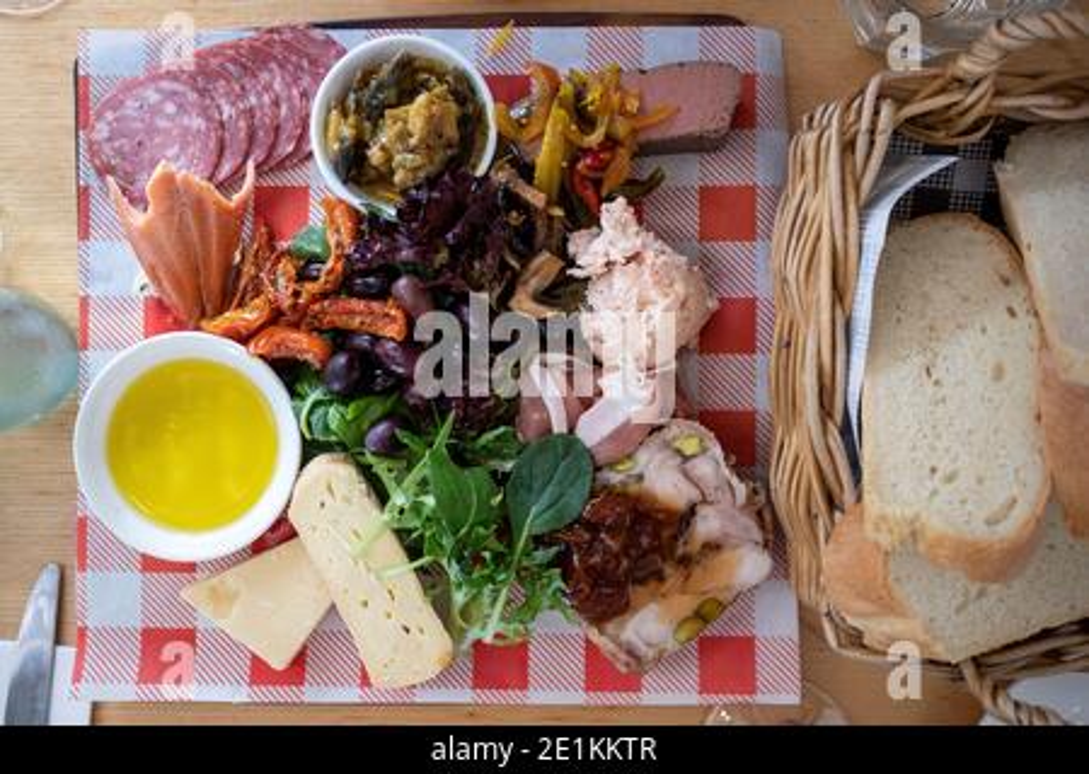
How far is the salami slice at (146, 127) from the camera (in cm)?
54.6
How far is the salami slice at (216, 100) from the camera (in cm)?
54.5
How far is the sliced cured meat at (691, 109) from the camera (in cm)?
53.0
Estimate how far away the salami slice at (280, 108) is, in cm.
54.4
